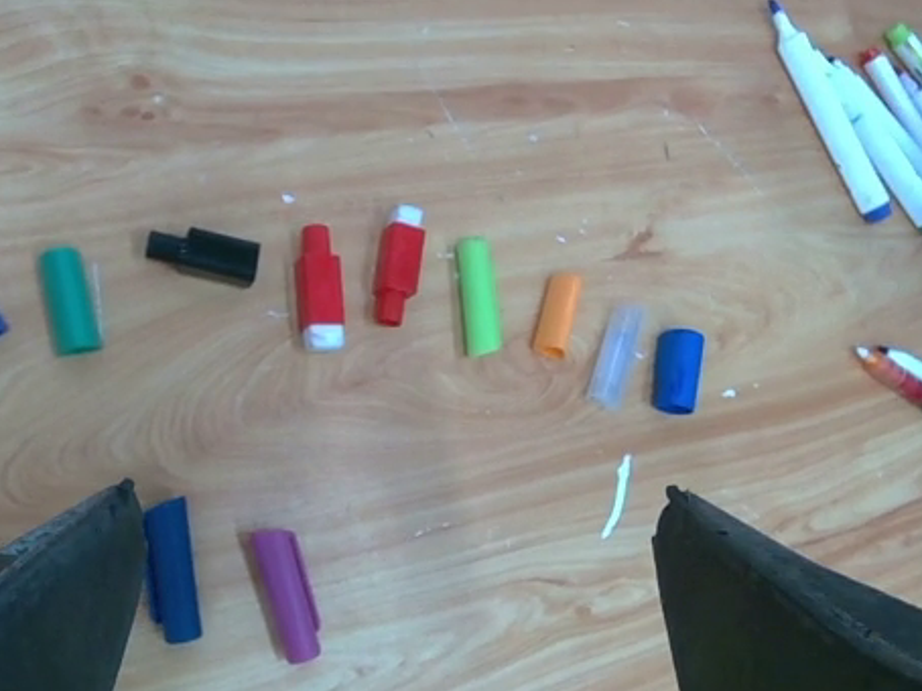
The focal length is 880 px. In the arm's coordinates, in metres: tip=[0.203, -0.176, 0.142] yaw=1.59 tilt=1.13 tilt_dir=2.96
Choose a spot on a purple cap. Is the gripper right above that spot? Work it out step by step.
Purple cap: pixel (271, 541)
Spot straight below the gripper: (232, 541)
Offset right in the picture: about 0.011 m
Offset up in the picture: about 0.000 m
Picture right, in the arm's axes = (cos(yaw), sin(yaw)) = (cos(1.59), sin(1.59)) = (-0.019, 1.000)
Picture up, in the arm's axes = (-sin(yaw), cos(yaw)) = (-1.000, -0.019)
Move = offset right * picture right + offset up * picture up = 0.011 * (-0.019, 1.000) + 0.000 * (-1.000, -0.019) = (0.000, 0.011) m
Target = tip + move = (0.203, -0.176) + (0.000, 0.011) = (0.203, -0.165) m
Length of the move = sqrt(0.000^2 + 0.011^2) = 0.011 m
Lined up (within 0.02 m)? 0.011 < 0.02, so yes
